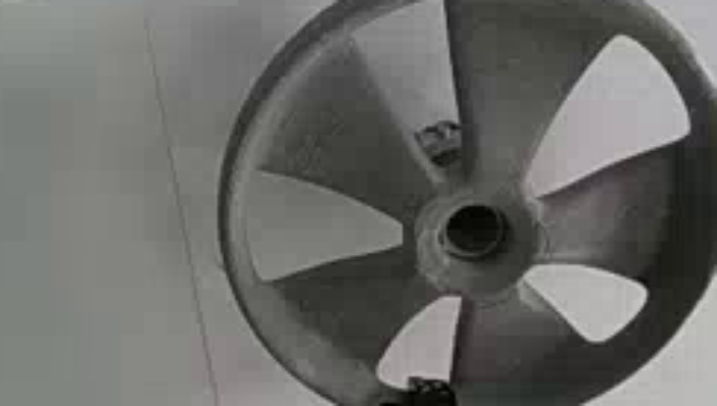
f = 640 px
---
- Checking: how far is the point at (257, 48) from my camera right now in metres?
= 0.427
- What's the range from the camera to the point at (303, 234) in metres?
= 0.490
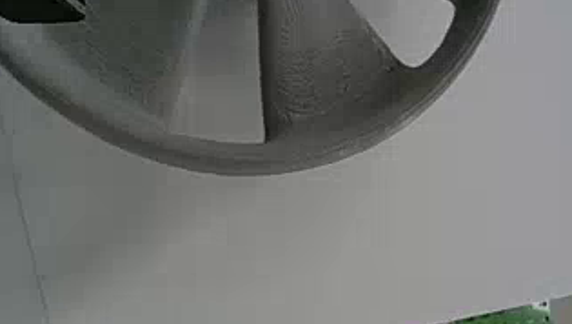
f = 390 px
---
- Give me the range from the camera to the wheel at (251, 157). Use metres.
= 0.179
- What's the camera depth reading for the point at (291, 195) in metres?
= 0.296
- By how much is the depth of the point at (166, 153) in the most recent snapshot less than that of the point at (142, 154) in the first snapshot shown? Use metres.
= 0.286
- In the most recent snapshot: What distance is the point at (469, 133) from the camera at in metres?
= 0.306
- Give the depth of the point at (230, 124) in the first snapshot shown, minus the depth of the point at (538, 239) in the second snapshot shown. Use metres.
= 0.137
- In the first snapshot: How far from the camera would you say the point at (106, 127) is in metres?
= 0.446
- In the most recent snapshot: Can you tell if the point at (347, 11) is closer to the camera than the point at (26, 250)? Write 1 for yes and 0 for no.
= 1
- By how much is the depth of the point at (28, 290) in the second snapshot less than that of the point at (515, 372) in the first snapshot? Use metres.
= 0.141
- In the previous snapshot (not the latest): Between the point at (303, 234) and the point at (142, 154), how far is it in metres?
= 0.133
